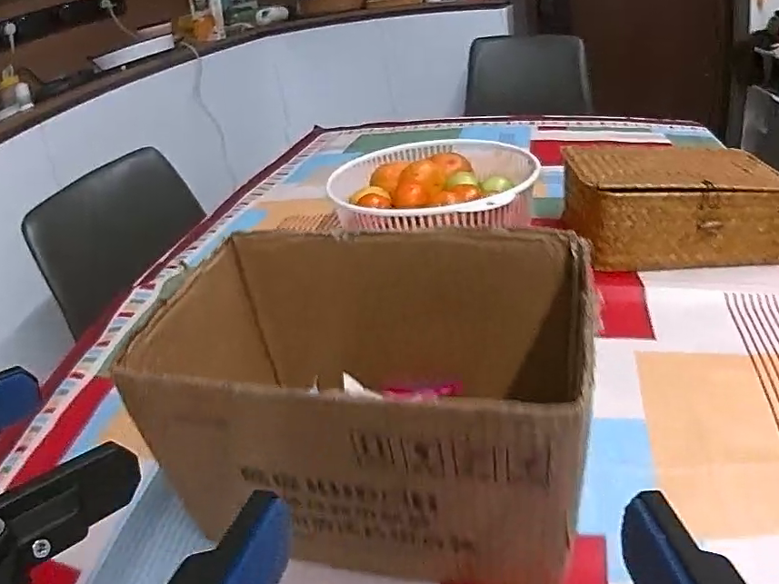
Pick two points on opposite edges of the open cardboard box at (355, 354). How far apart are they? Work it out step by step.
Actual size ≈ 20.2 cm
Edge pixels: (332, 567), (369, 233)
Size in pixels = sqrt((369 - 332)^2 + (567 - 233)^2) = 336 px
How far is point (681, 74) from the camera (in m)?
2.130
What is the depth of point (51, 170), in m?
0.945
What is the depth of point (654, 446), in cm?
37.5
